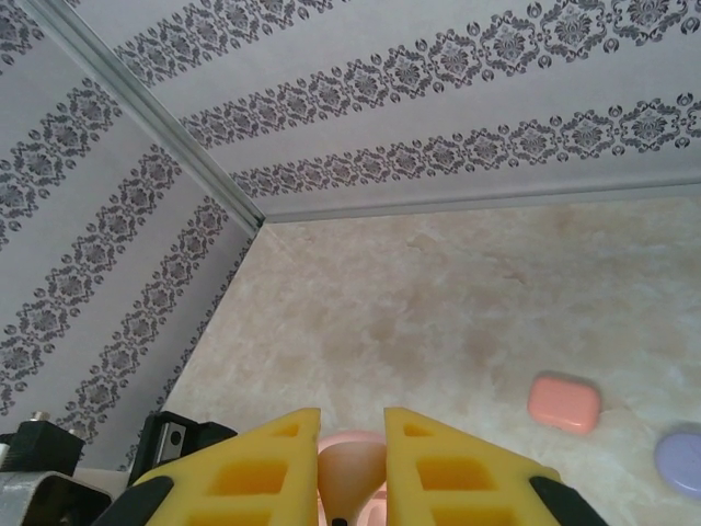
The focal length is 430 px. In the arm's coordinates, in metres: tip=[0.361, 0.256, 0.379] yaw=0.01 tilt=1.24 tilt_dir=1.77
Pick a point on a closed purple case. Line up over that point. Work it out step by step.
Closed purple case: pixel (681, 461)
Spot straight below the gripper: (364, 437)
Offset right in the picture ≈ 0.102 m
Offset up in the picture ≈ 0.075 m (measured parallel to the ground, though from here the point appears below the landing spot)
Picture right, in the arm's axes = (cos(yaw), sin(yaw)) = (cos(0.01), sin(0.01)) = (1.000, 0.010)
Picture up, in the arm's axes = (-sin(yaw), cos(yaw)) = (-0.010, 1.000)
Move = offset right × picture right + offset up × picture up = 0.102 × (1.000, 0.010) + 0.075 × (-0.010, 1.000) = (0.101, 0.076) m
Target = tip + move = (0.361, 0.256) + (0.101, 0.076) = (0.462, 0.332) m
Length of the move = √(0.101² + 0.076²) = 0.126 m
Lined up to begin with (within 0.02 m)? 0.126 ≥ 0.02, so no
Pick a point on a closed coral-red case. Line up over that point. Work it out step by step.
Closed coral-red case: pixel (564, 402)
Spot straight below the gripper: (364, 437)
Offset right in the picture ≈ 0.036 m
Offset up in the picture ≈ 0.138 m
Picture right, in the arm's axes = (cos(yaw), sin(yaw)) = (cos(0.01), sin(0.01)) = (1.000, 0.010)
Picture up, in the arm's axes = (-sin(yaw), cos(yaw)) = (-0.010, 1.000)
Move = offset right × picture right + offset up × picture up = 0.036 × (1.000, 0.010) + 0.138 × (-0.010, 1.000) = (0.035, 0.138) m
Target = tip + move = (0.361, 0.256) + (0.035, 0.138) = (0.396, 0.394) m
Length of the move = √(0.035² + 0.138²) = 0.142 m
Lined up to begin with (within 0.02 m)? 0.142 ≥ 0.02, so no
